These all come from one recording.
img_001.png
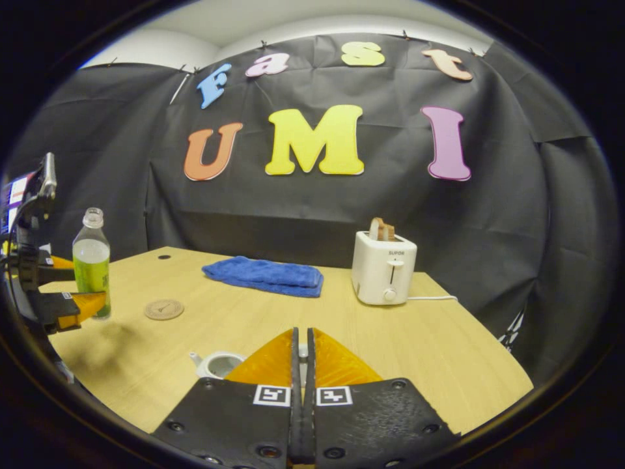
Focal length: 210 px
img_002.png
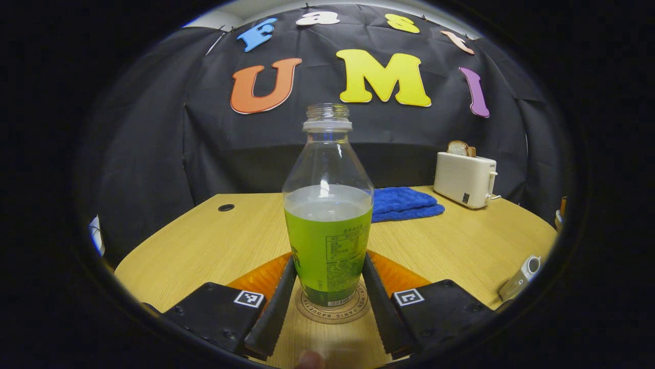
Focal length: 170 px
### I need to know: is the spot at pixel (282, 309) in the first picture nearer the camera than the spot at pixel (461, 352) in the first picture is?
No.

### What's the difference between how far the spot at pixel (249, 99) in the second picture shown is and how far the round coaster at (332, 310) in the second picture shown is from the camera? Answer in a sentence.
The spot at pixel (249, 99) in the second picture shown is farther by 35.1 cm.

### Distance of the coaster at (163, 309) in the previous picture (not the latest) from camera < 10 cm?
No.

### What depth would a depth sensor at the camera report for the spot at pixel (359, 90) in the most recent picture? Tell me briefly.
Maybe 42.4 cm.

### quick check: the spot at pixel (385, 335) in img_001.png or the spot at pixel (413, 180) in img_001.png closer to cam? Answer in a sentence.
The spot at pixel (385, 335) in img_001.png sits closer.

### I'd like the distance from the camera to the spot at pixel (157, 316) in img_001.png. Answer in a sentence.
It's roughly 30.1 cm from the lens.

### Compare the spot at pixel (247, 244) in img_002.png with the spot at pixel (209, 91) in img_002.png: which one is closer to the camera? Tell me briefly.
Should be the spot at pixel (247, 244) in img_002.png.

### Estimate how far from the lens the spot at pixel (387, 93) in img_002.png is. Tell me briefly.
Approximately 41.7 cm.

